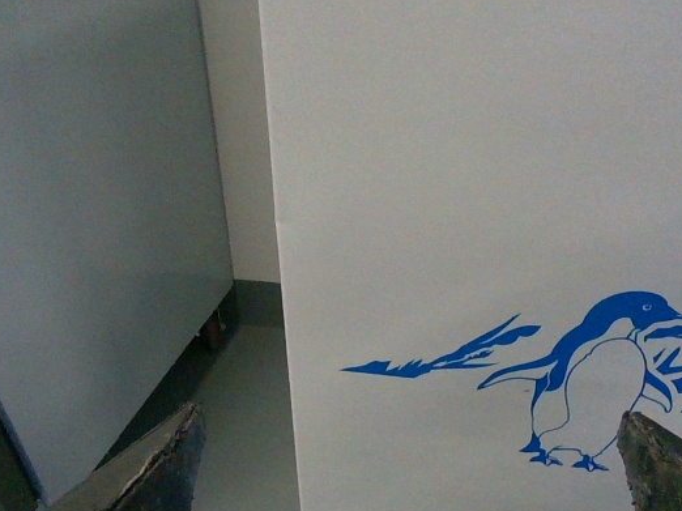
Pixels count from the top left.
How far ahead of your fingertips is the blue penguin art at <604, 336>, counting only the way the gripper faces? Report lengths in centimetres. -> I'd say 17 cm.
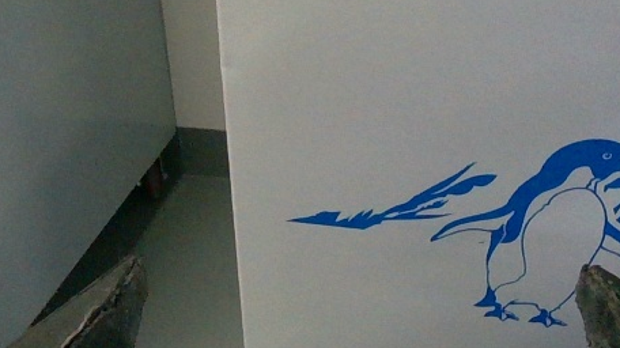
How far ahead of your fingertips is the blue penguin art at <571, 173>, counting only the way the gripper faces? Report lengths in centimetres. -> I'd say 17 cm.
